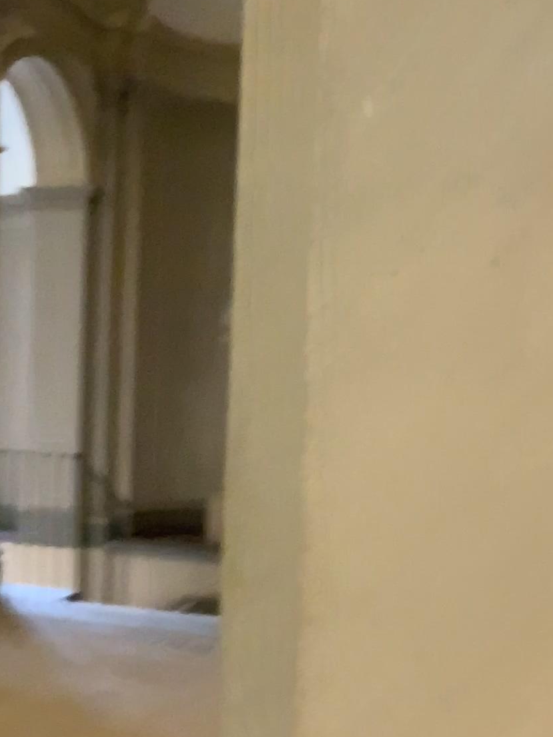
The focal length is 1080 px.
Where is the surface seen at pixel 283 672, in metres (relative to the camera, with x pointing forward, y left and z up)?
(1.80, -0.01, -0.52)

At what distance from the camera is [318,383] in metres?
1.65

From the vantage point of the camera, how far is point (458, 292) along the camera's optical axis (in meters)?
1.59

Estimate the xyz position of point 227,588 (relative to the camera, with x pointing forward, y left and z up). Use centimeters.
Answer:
(188, 8, -39)

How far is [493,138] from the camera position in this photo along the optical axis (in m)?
1.58

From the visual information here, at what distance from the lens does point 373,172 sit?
1.63 m

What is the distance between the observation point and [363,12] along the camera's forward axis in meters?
1.64

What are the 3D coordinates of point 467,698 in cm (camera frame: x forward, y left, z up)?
(157, -28, -48)

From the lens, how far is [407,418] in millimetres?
1605

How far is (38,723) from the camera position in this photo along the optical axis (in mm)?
4539

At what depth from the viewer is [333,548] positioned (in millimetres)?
1631

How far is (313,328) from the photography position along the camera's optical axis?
1665 millimetres
